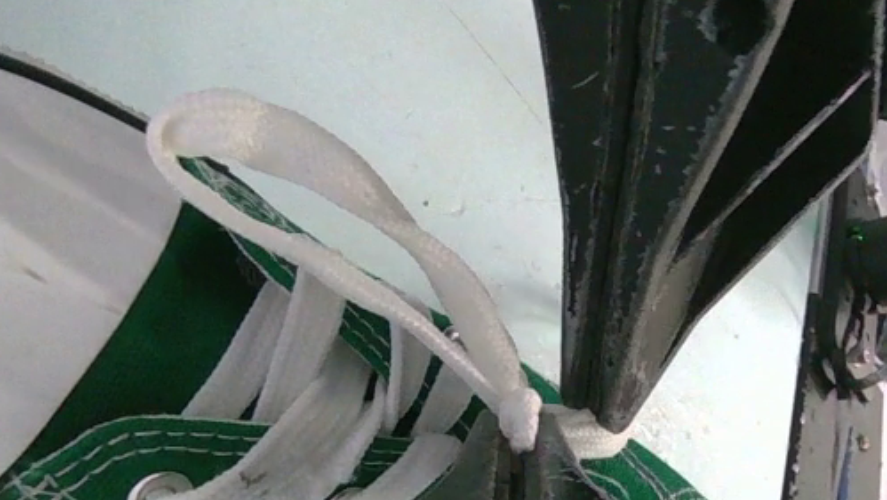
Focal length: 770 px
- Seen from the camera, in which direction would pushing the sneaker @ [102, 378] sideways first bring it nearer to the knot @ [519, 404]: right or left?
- Right
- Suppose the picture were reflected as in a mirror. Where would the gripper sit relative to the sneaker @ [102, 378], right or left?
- Left
